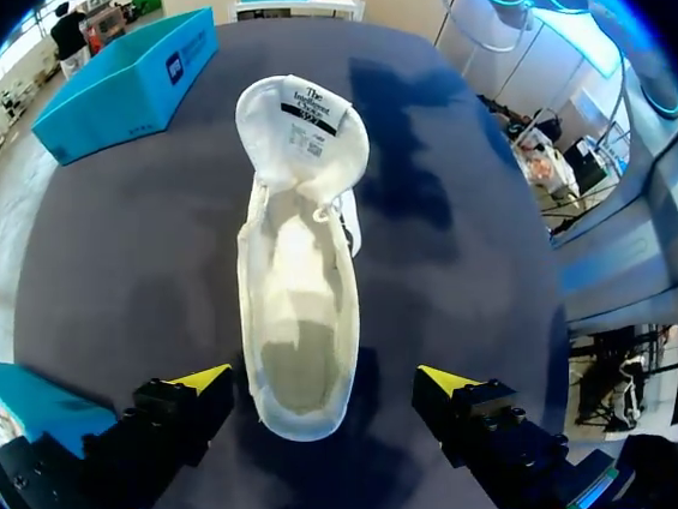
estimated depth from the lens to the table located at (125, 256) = 8.9 inches
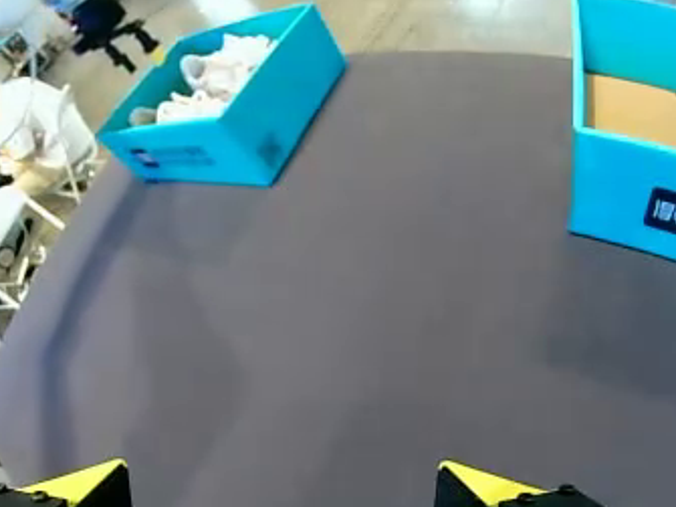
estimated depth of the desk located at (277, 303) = 19.5 inches
